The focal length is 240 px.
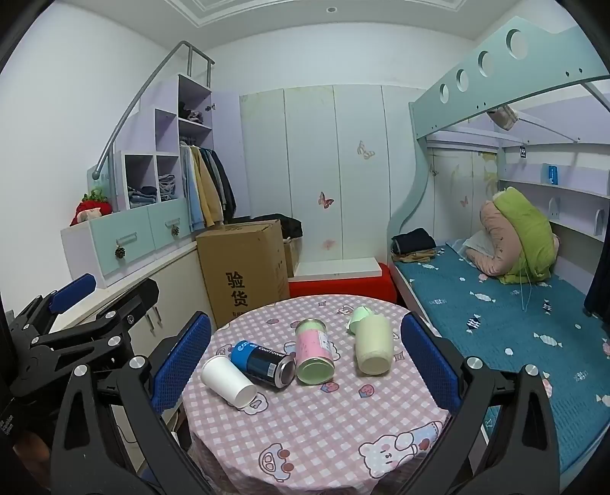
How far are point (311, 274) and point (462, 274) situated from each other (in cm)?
106.2

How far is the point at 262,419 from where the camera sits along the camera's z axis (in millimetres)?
306

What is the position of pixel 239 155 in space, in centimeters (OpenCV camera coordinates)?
(-51.3, -73.2, 172.3)

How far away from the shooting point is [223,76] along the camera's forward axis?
1.587 m

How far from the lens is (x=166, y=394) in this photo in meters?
0.061

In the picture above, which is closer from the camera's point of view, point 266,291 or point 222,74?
point 266,291

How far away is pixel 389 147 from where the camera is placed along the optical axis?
1.657m

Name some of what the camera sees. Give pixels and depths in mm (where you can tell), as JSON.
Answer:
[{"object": "pink tin", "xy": [313, 352], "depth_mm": 381}, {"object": "cardboard box", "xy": [244, 267], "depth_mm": 1262}, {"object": "cream cup", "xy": [373, 345], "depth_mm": 380}, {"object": "round table", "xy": [324, 427], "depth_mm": 285}, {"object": "white paper cup", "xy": [228, 379], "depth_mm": 337}, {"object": "small green cup", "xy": [360, 317]}]

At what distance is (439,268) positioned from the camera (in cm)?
142.0

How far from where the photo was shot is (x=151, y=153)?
101.2 cm

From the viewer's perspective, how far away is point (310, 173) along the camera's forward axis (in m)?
1.783

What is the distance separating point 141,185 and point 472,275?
2104mm

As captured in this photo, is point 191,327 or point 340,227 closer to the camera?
point 191,327

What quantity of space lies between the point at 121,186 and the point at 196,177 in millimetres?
559

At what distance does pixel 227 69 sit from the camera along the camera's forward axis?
156.4 cm

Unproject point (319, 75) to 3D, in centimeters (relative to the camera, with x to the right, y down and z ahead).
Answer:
(12.2, -140.6, 154.6)

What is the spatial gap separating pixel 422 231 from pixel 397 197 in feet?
1.135

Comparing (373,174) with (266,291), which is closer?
(266,291)
